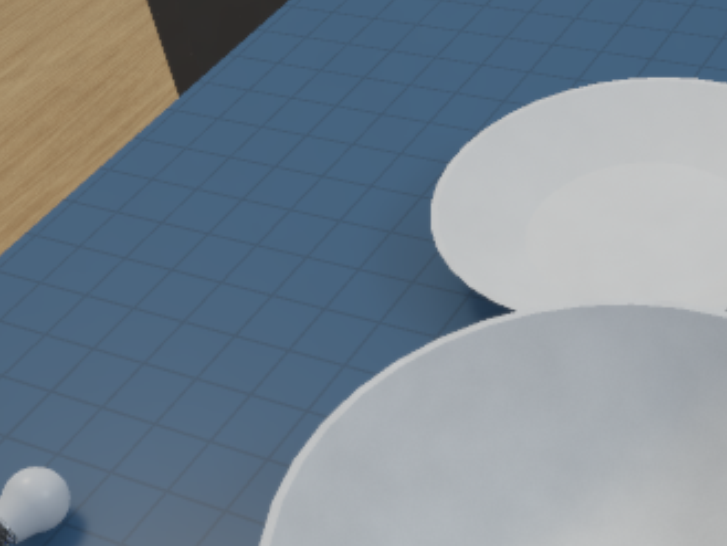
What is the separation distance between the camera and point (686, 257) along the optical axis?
549 millimetres

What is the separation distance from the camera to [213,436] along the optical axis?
0.529 metres

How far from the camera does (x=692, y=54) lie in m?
0.670

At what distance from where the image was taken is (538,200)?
1.954ft

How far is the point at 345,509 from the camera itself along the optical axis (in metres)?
0.431

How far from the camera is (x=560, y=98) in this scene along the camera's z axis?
2.030 ft

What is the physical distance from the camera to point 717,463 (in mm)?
441

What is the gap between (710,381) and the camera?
17.35 inches

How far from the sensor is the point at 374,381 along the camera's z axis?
0.439 m
